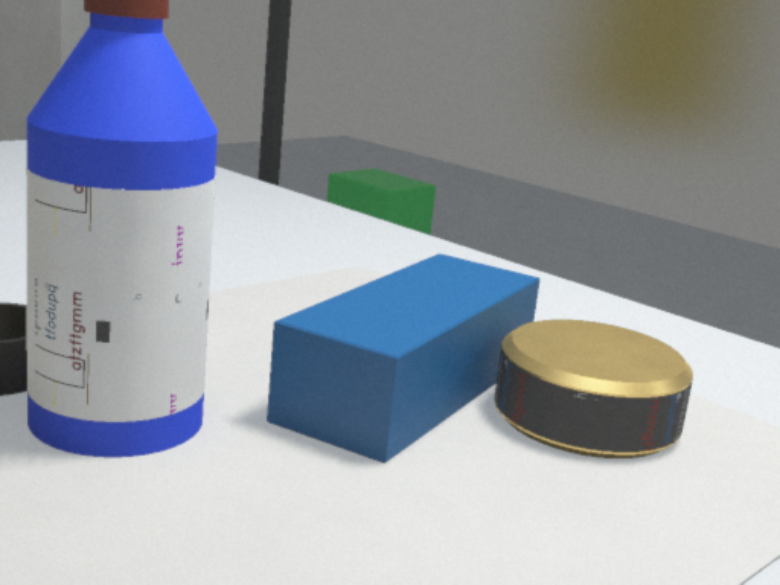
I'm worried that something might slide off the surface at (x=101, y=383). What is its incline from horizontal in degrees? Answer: 90
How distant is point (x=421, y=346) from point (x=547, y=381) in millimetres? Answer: 58
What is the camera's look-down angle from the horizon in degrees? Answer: 18
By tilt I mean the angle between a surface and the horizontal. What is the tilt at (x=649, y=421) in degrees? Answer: 90
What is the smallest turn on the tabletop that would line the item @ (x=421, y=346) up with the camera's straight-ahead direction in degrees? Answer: 28
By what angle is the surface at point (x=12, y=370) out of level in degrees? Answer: 87
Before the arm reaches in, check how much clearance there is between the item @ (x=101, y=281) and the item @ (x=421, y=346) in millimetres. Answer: 26
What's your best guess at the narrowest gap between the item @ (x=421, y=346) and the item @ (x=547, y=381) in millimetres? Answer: 6
